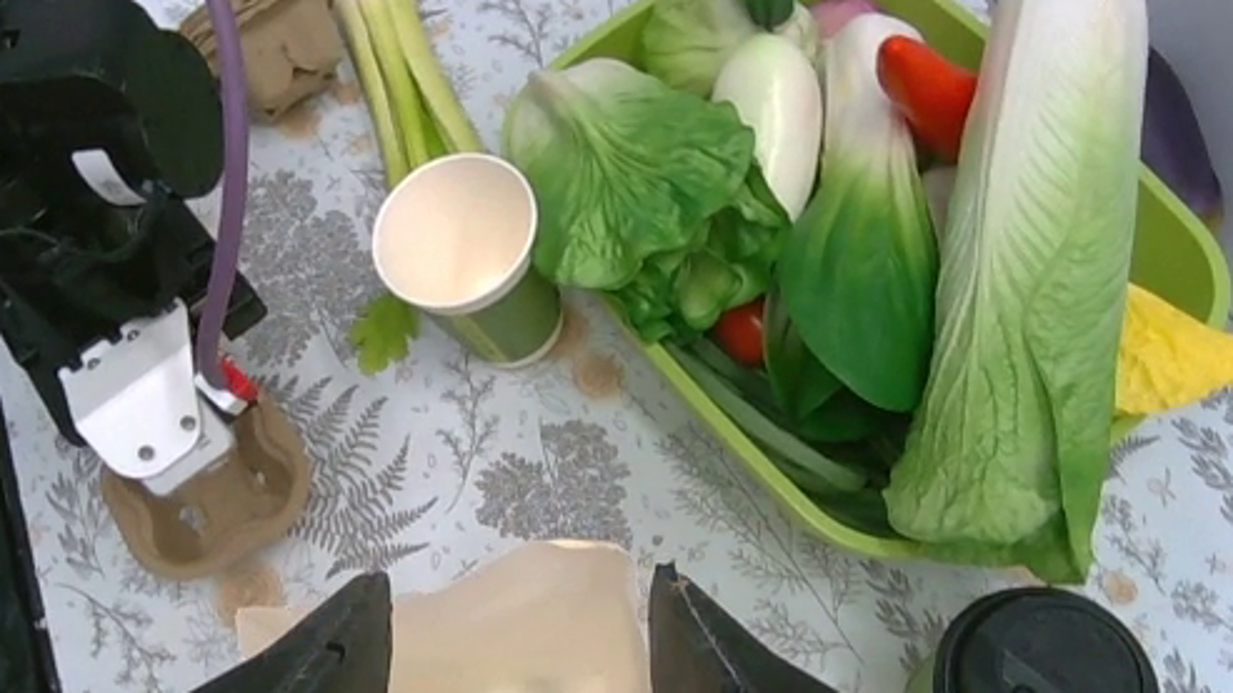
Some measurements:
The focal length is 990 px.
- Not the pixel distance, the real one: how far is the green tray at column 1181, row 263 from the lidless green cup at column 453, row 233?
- 0.384 m
